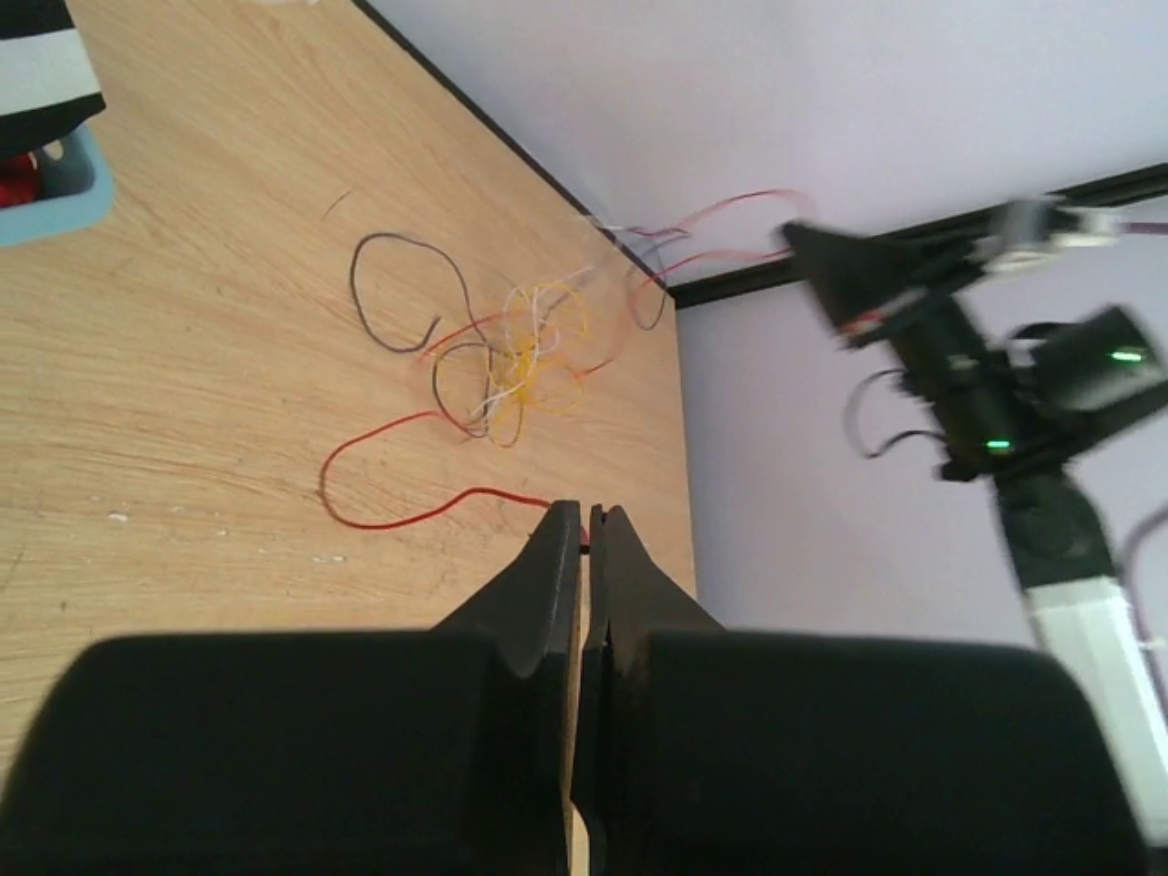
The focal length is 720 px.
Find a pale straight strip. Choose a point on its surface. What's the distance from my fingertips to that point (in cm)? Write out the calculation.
Where the fingertips would meet: at (554, 526), depth ~ 15.0 cm
Pale straight strip: at (46, 72), depth ~ 23.0 cm
Ahead = object depth - fingertip depth = 23.0 - 15.0 = 8.0 cm
Right of the fingertips ~ -16.8 cm
Down from the fingertips ~ -13.7 cm
Total distance = sqrt(ahead**2 + right**2 + down**2) = sqrt(8.0**2 + (-16.8)**2 + (-13.7)**2) = 23.1 cm
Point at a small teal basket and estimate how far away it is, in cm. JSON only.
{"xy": [75, 177], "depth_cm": 25.3}
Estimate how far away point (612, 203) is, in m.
0.873
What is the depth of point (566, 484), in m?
0.693
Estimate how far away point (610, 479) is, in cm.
78.0
